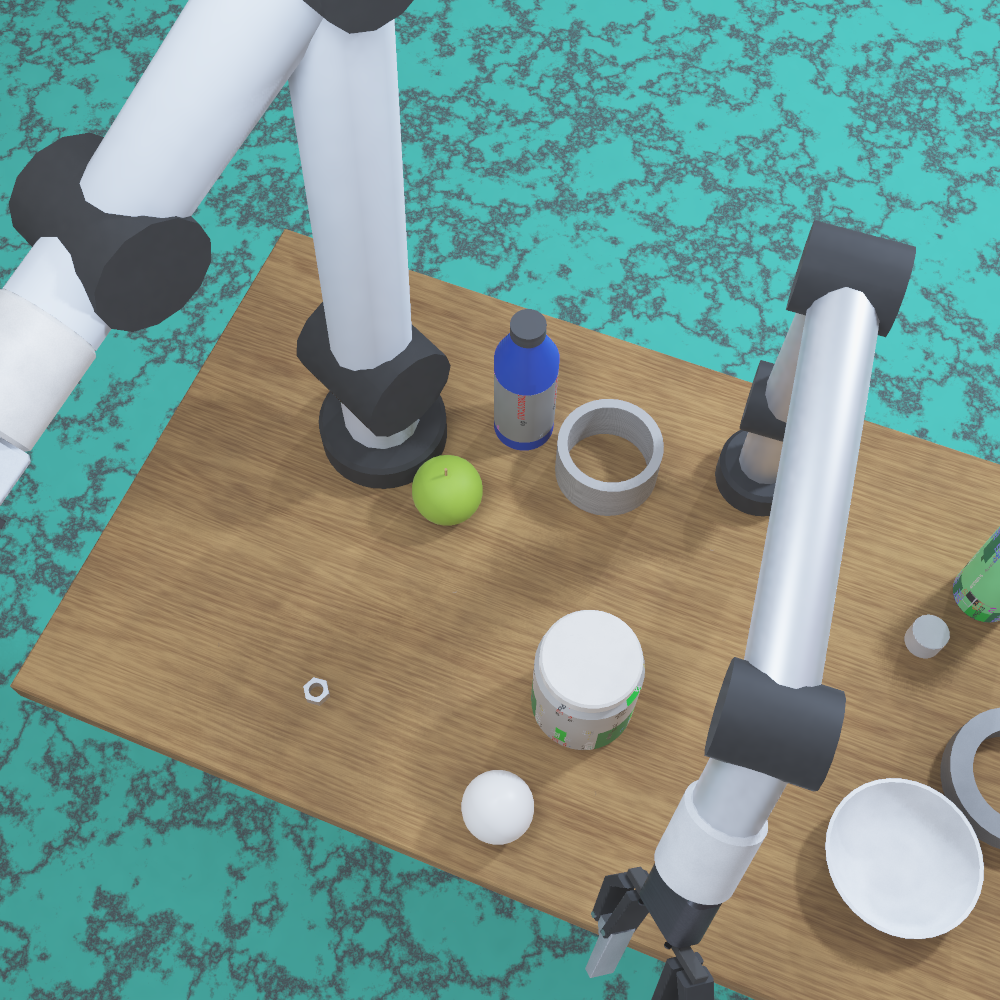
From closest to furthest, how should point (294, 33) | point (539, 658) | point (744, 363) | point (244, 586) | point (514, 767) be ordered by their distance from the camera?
point (294, 33) < point (539, 658) < point (514, 767) < point (244, 586) < point (744, 363)

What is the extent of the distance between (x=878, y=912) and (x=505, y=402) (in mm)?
508

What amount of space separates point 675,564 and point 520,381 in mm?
215

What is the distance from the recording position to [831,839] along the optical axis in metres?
0.949

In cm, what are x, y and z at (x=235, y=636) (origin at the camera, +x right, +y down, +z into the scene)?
(-22.6, 11.7, 104.7)

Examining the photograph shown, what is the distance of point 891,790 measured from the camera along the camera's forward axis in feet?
3.183

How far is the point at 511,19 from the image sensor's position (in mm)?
2680

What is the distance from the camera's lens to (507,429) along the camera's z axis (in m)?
1.105

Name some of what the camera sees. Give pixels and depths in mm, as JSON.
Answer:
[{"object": "bottle", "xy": [525, 382], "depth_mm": 1028}, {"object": "jar", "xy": [586, 679], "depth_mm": 916}]

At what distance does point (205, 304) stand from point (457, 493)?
143.6 cm

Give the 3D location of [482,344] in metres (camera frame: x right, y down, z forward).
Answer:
(-0.017, -0.150, 1.183)

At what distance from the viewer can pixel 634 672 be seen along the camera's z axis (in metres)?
0.919

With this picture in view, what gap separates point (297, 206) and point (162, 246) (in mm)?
1741

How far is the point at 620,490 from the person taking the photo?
1.058 metres

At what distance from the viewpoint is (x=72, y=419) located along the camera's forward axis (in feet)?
7.286

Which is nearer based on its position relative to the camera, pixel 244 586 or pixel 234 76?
pixel 234 76

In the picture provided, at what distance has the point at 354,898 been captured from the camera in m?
1.850

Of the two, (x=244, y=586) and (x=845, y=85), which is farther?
(x=845, y=85)
